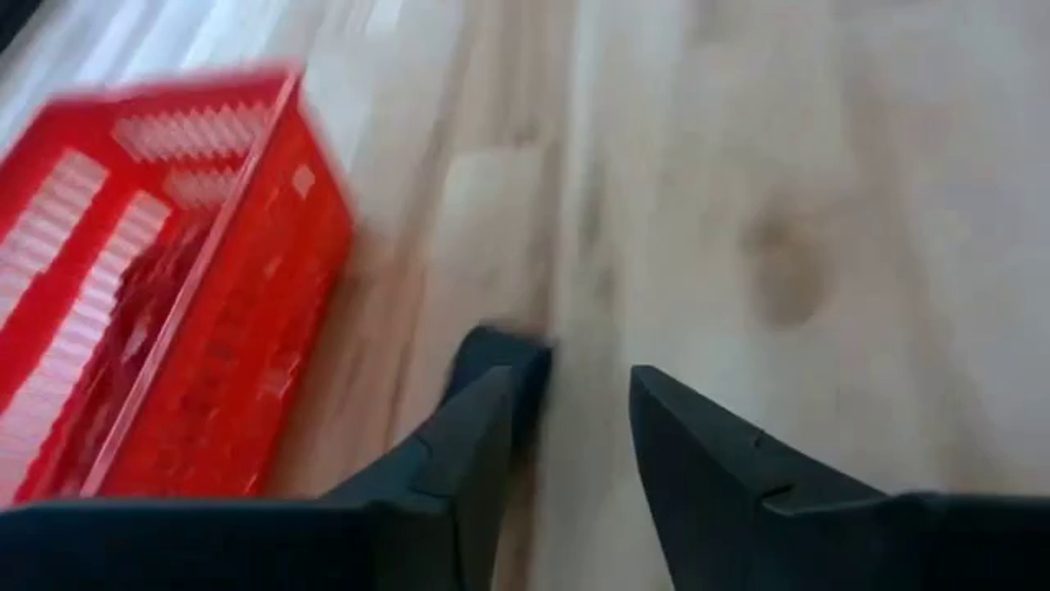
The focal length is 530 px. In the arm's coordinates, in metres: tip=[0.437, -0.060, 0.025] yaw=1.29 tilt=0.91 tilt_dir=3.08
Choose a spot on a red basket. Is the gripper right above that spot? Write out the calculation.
Red basket: at (156, 279)
Going straight down, the gripper lands at: (604, 437)
Offset right in the picture: about -0.165 m
Offset up in the picture: about 0.070 m
Picture right, in the arm's axes = (cos(yaw), sin(yaw)) = (cos(1.29), sin(1.29)) = (0.277, 0.961)
Picture up, in the arm's axes = (-sin(yaw), cos(yaw)) = (-0.961, 0.277)
Move = offset right * picture right + offset up * picture up = -0.165 * (0.277, 0.961) + 0.070 * (-0.961, 0.277) = (-0.113, -0.139) m
New position = tip + move = (0.437, -0.060) + (-0.113, -0.139) = (0.324, -0.199) m
Distance to move = sqrt((-0.113)^2 + (-0.139)^2) = 0.179 m
Lined up (within 0.02 m)? 0.179 >= 0.02, so no
